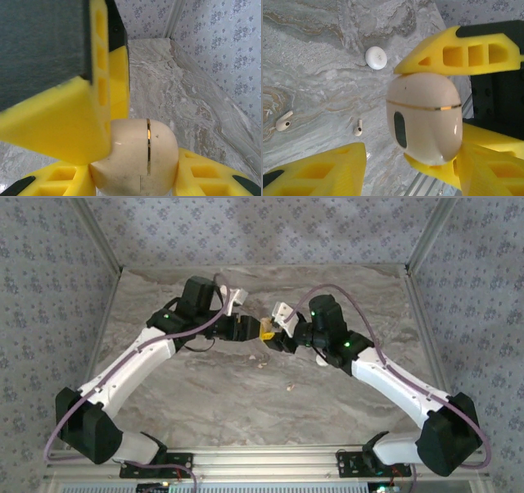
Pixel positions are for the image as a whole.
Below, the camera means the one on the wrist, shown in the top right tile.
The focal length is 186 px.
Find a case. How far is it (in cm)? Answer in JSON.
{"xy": [425, 116], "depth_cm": 7.8}
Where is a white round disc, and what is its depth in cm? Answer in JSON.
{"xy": [376, 57], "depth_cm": 38.3}
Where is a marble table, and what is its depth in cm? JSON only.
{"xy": [311, 40], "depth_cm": 31.9}
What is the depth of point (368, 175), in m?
0.341
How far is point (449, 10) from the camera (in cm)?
69.1
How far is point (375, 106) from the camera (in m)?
0.381
